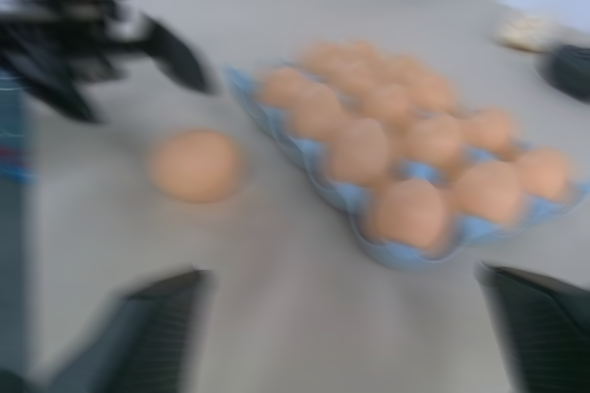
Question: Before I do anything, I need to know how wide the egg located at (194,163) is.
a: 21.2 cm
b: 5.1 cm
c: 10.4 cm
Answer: b

